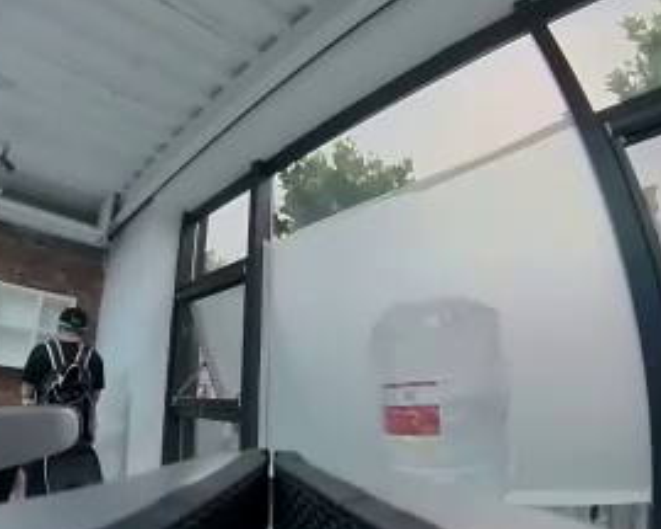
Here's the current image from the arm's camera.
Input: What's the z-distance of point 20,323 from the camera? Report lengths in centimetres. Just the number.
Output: 231
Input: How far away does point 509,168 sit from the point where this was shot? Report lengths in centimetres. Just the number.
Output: 131
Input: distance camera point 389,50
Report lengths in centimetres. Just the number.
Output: 160
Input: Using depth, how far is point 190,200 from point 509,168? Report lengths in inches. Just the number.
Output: 88
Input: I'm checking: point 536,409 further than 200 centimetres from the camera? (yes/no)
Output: no
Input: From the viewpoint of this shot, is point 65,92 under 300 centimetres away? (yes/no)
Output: yes
